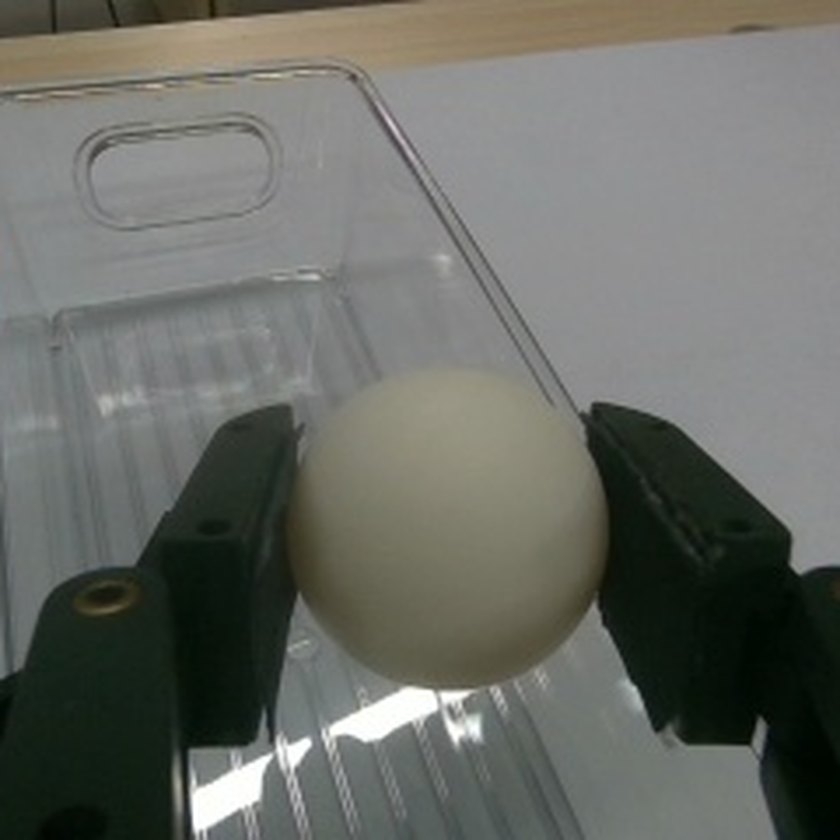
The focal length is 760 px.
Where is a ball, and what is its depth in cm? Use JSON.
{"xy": [449, 526], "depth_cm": 7.5}
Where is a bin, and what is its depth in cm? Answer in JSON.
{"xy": [152, 330], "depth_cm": 23.7}
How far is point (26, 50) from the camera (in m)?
0.363
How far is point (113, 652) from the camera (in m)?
0.064
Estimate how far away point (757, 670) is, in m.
0.066
